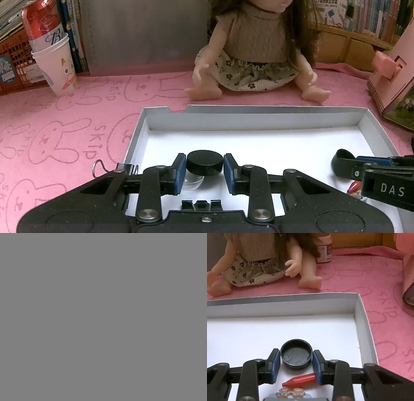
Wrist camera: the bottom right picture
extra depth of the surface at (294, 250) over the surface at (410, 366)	8.9 centimeters
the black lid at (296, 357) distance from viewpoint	16.3 centimeters
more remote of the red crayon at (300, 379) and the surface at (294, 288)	the surface at (294, 288)
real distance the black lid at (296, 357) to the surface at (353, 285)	15.7 centimeters
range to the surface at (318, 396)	14.9 centimeters
